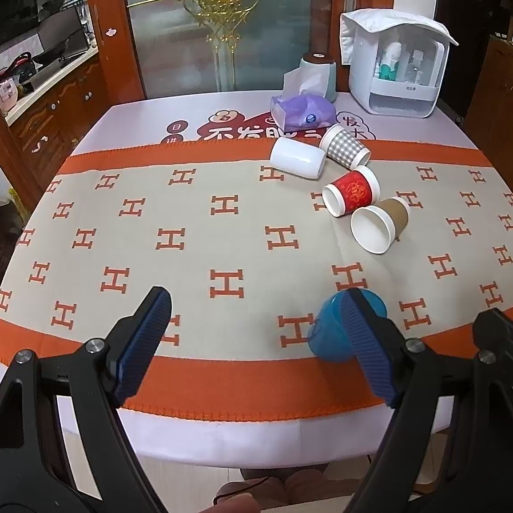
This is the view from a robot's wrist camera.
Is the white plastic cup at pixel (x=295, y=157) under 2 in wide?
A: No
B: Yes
A: No

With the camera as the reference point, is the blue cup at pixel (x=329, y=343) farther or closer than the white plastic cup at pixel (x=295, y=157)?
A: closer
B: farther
A: closer

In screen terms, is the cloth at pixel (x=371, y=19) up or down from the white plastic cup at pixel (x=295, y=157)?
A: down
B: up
B: up

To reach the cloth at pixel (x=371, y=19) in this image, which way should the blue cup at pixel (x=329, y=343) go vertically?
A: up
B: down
A: up

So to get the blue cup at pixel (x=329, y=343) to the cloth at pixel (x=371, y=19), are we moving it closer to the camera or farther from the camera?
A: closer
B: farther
B: farther

